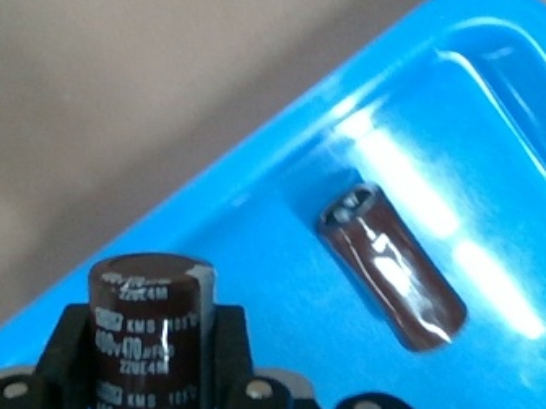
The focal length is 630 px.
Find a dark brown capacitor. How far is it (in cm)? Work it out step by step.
Position in the image: (361, 224)
Edge pixels: (341, 199), (448, 341)
Apparent size = √((448 − 341)² + (341 − 199)²) = 178 px
Physical size ≈ 6.6 cm
Distance = focal length × physical size ÷ apparent size = 630 × 6.6 ÷ 178 = 23.4 cm
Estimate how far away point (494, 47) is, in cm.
22.7
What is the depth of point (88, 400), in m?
0.148
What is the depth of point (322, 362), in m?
0.262
